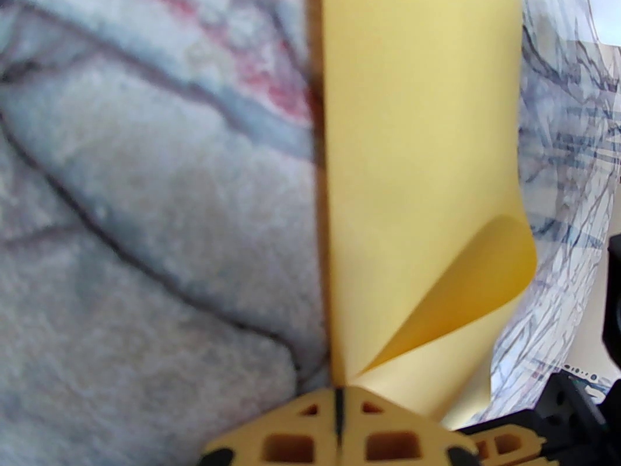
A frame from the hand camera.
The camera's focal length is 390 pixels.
What's the approach distance from the fingertips to the sheet at <418, 129>?
Answer: 2.4cm
Is the gripper currently to the right of the sheet at <418, 129>, so that it must move left?
Answer: No
